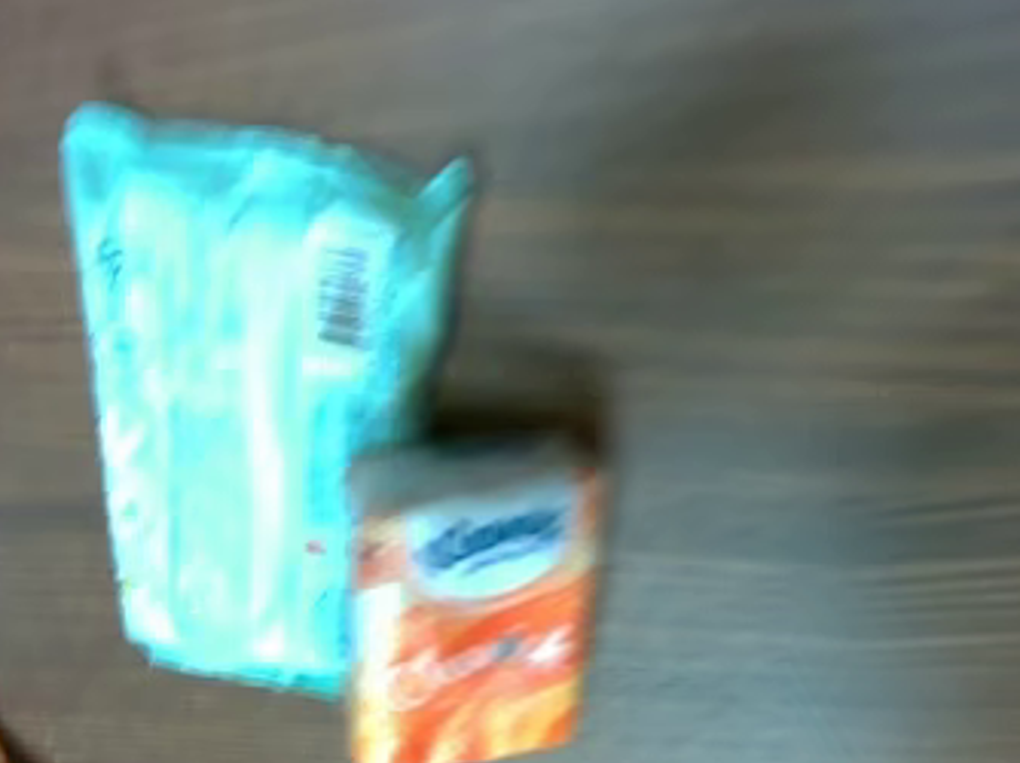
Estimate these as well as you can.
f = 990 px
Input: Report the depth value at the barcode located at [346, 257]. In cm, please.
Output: 19.3 cm
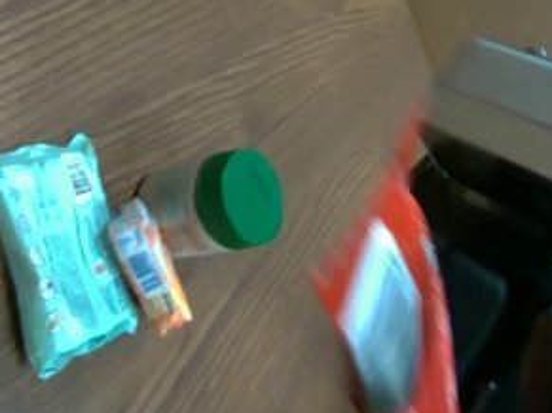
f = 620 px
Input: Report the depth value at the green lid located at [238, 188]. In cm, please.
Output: 39.7 cm
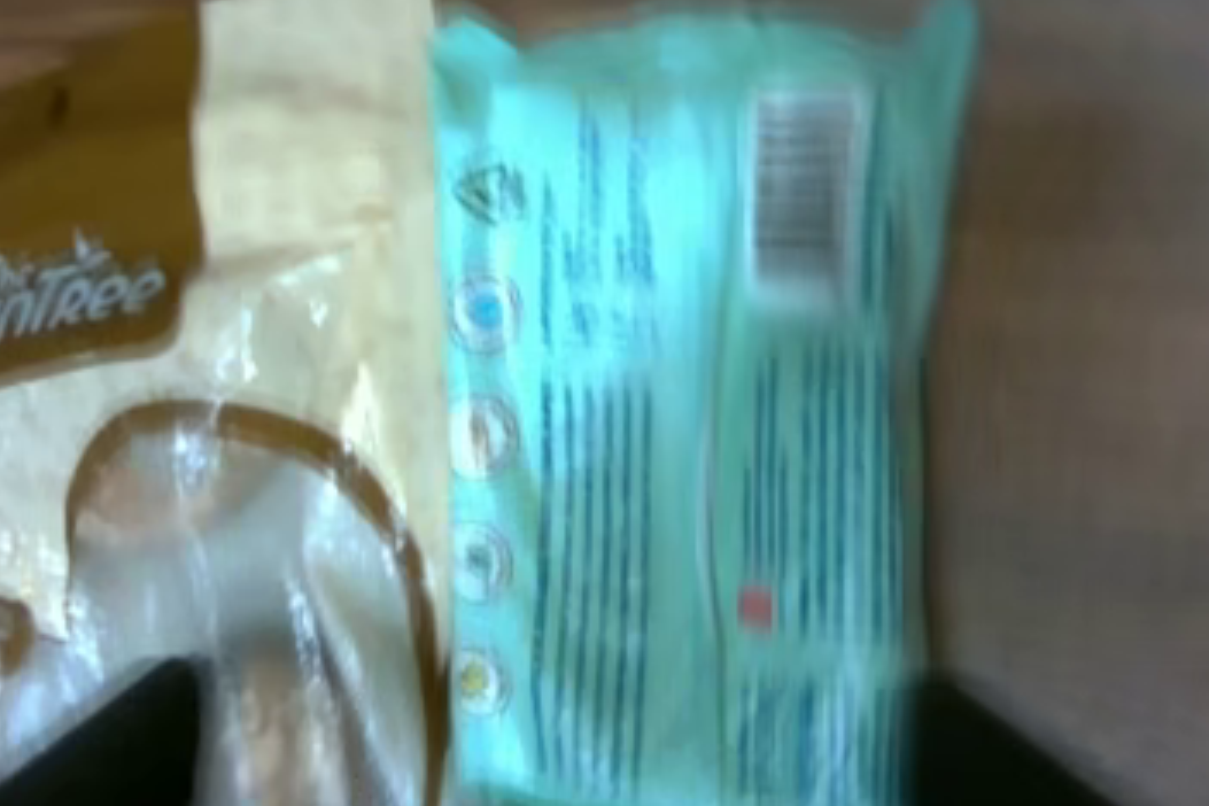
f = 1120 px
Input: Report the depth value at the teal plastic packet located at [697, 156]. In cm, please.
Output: 14.9 cm
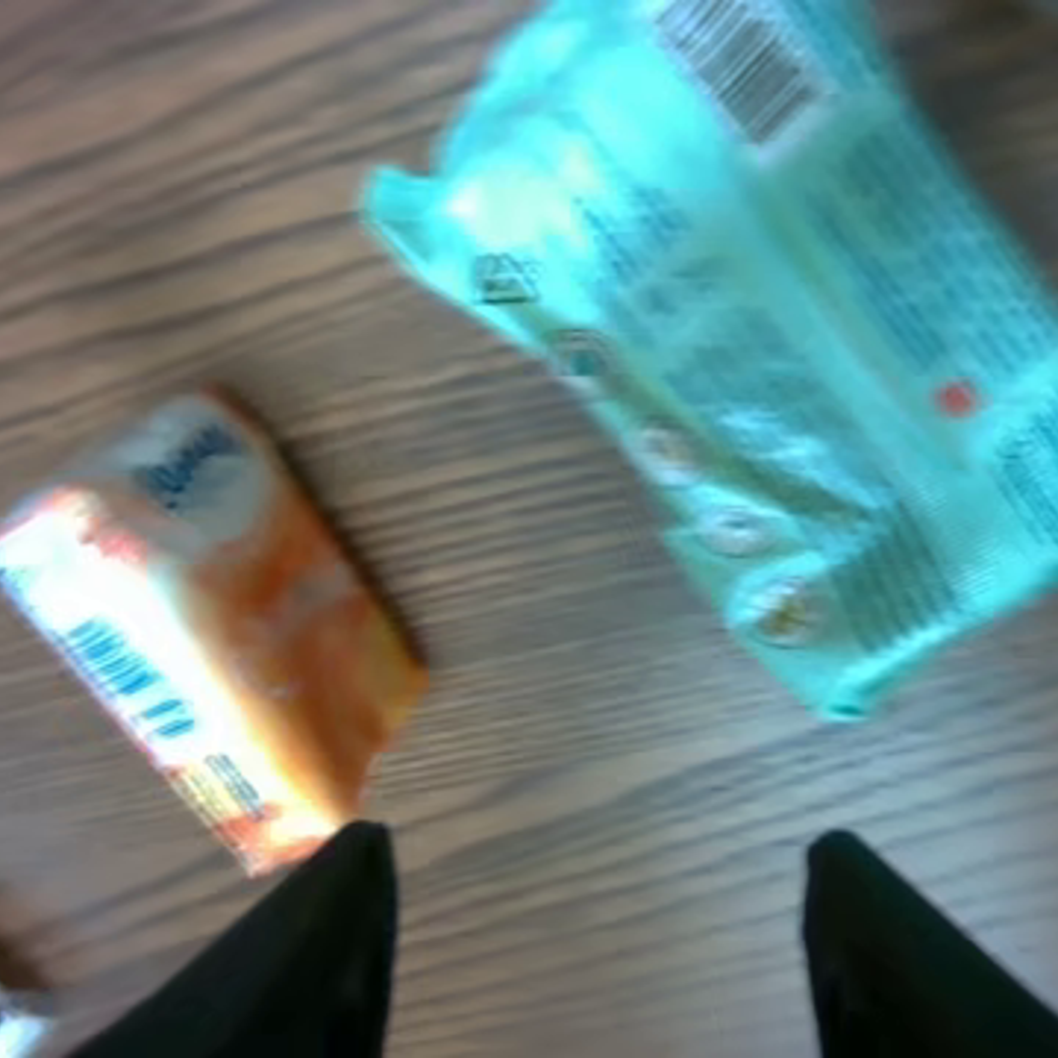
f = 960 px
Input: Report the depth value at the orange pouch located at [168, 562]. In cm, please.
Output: 14.9 cm
